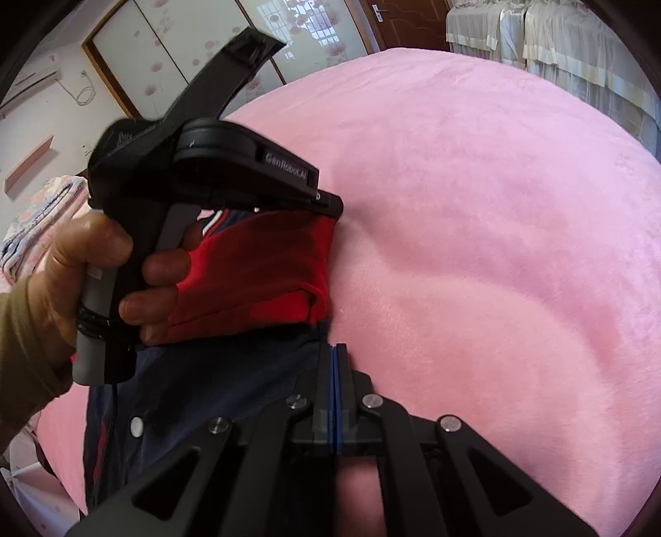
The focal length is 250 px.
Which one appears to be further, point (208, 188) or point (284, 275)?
point (284, 275)

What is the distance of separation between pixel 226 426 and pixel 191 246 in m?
0.093

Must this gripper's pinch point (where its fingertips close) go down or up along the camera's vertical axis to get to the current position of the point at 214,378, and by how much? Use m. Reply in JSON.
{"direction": "down", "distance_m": 0.021}

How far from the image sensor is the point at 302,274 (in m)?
0.139

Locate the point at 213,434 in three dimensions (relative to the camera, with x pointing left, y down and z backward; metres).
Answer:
(0.036, 0.046, -0.060)

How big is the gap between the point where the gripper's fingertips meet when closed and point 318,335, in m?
0.012

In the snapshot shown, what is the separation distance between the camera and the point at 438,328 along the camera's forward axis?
109 mm

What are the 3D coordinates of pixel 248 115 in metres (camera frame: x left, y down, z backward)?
(0.301, -0.613, -0.733)

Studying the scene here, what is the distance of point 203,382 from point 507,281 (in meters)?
0.183

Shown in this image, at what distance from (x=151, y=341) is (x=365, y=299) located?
0.389 feet

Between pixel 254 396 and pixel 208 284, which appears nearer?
pixel 254 396

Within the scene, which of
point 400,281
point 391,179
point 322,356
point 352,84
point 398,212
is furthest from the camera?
point 352,84

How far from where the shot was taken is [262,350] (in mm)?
134

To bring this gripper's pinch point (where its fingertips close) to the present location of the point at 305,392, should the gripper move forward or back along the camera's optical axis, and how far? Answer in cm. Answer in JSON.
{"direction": "back", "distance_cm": 4.2}

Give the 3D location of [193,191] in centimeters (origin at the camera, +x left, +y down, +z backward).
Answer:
(5.9, -3.9, -9.0)

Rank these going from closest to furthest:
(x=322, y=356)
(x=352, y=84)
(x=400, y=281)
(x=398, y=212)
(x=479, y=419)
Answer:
(x=479, y=419) → (x=322, y=356) → (x=400, y=281) → (x=398, y=212) → (x=352, y=84)

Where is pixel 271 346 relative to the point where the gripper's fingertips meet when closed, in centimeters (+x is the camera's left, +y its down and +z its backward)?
(3.4, -0.2, -0.5)

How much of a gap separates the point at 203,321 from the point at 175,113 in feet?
0.393

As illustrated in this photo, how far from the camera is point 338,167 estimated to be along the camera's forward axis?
225 millimetres

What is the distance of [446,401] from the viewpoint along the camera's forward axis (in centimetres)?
8.9

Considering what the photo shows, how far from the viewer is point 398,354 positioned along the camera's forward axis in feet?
0.360

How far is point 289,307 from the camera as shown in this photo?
12.8 cm

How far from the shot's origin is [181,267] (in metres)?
0.110

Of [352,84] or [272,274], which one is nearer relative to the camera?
[272,274]

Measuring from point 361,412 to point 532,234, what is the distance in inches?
5.25

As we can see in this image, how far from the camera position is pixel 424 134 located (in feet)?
0.674

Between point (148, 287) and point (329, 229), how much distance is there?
120 millimetres
